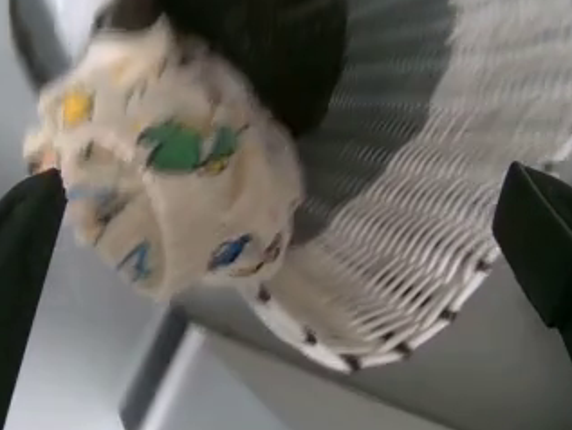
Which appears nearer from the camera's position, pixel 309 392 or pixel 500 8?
pixel 500 8

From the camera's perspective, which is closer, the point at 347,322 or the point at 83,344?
the point at 347,322

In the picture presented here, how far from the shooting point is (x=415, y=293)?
1.144 feet

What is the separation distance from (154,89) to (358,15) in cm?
41.7

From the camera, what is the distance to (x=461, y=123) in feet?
1.407

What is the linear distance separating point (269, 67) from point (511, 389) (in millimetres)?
679

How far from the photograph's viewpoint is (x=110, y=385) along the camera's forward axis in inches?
27.25

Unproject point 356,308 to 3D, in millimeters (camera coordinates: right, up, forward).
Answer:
(42, -55, 357)

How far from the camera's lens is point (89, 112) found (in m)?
0.226

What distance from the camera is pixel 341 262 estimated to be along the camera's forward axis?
1.330 feet

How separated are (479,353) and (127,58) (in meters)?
0.849

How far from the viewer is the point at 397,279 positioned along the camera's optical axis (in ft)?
1.201

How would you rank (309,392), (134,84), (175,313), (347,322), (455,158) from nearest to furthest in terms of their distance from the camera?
(134,84)
(347,322)
(455,158)
(309,392)
(175,313)

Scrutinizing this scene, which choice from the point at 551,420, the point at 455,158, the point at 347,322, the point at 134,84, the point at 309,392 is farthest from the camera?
the point at 551,420

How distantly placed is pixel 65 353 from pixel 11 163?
0.745 ft

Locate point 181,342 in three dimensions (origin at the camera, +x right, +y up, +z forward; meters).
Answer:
(-0.115, -0.139, 0.637)

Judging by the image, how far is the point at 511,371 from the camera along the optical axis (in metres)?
0.973

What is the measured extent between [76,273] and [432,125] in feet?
1.411

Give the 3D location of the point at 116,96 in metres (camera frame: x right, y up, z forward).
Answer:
(-0.066, 0.046, 0.222)

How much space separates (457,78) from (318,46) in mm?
205

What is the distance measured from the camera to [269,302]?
0.281 metres

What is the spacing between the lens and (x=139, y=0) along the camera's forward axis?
0.667ft

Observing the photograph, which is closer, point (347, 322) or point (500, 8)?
point (347, 322)
